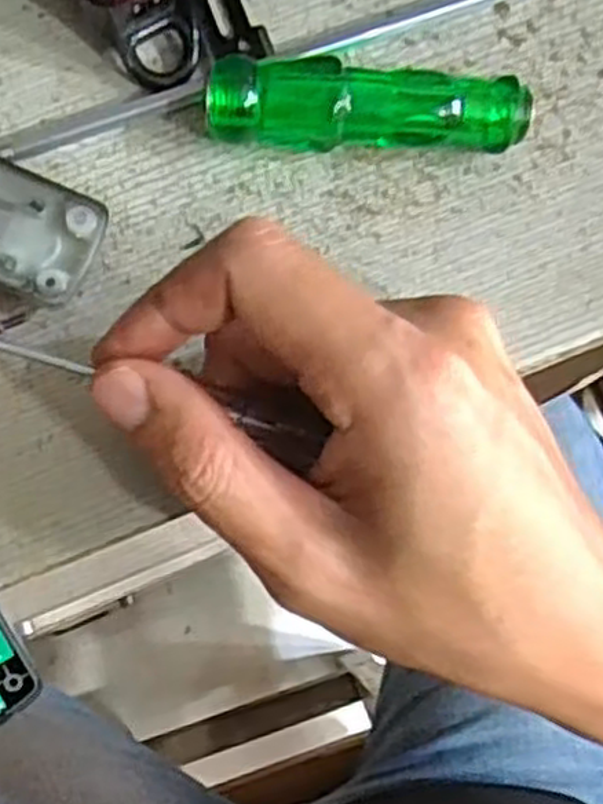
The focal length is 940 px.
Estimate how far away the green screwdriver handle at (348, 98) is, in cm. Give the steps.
Opposite edges: (204, 102), (532, 102)
Physical size ≈ 9.6 cm
Size in pixels = 532 - 204 = 328 px
Distance = focal length · physical size / size in pixels = 940 · 9.6 / 328 = 27.5 cm
